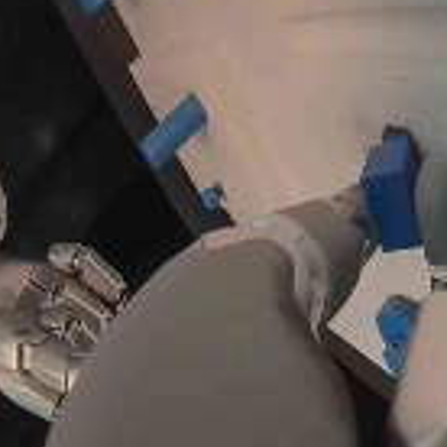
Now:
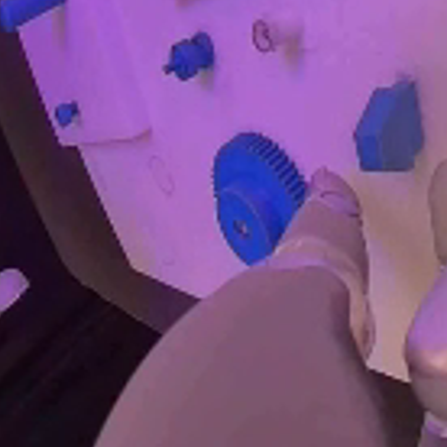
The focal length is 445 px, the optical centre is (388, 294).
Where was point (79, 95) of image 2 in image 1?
[215, 186]
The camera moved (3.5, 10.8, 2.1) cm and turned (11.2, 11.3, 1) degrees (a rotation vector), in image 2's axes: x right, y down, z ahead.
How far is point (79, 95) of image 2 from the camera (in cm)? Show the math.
Match in image 1: (215, 186)
Lens distortion: too large to triangulate
Depth ≈ 25.1 cm
